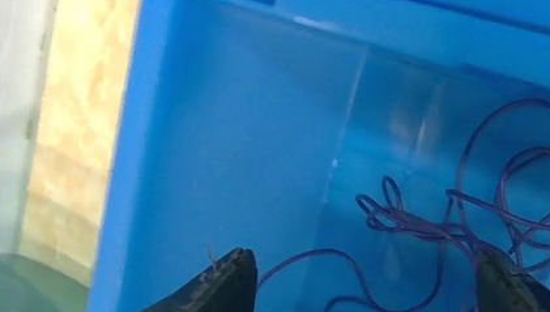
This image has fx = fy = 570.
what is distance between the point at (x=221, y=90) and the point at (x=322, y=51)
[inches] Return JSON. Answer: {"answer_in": 2.0}
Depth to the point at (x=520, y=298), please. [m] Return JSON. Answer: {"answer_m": 0.099}
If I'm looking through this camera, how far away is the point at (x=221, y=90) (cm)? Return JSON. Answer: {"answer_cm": 17.4}
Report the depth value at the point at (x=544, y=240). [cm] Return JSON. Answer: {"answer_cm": 19.8}
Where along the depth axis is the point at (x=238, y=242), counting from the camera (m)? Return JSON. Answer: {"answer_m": 0.200}
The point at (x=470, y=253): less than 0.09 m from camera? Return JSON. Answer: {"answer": false}
